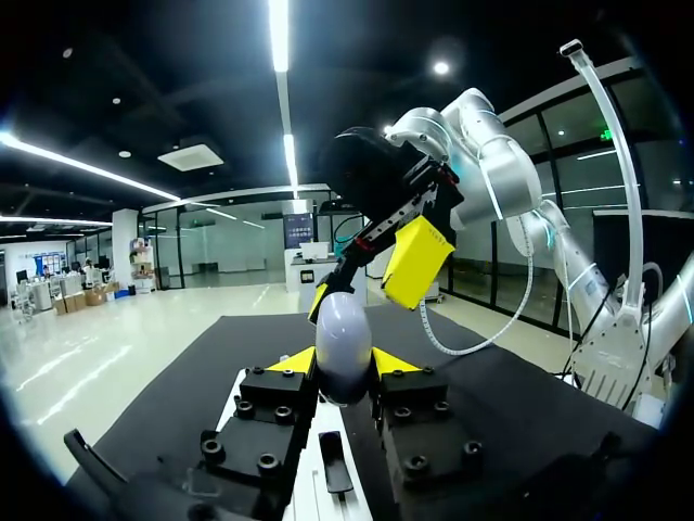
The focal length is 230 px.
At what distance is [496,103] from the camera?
1.936 meters

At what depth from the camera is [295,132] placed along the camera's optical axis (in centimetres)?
290.4

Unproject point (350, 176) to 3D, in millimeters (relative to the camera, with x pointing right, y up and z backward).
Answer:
(0, 74, -184)

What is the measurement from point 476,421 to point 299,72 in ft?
8.899

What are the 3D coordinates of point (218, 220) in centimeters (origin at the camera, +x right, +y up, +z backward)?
(-300.2, 98.7, -453.0)

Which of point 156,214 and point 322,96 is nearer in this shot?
point 322,96

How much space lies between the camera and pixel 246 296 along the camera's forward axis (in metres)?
3.650

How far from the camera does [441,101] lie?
220.3 centimetres

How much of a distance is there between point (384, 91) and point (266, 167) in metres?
2.735

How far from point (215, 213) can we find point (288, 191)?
1818 mm

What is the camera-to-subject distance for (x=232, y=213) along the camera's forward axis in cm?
459.0

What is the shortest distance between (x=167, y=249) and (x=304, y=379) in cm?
614.4

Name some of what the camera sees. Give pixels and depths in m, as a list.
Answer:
- case [344,342]: 0.091 m

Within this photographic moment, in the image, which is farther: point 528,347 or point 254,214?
point 254,214

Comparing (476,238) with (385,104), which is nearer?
(385,104)

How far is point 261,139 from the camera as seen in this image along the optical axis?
9.721ft

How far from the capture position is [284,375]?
0.080m

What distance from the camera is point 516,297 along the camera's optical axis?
82.92 inches
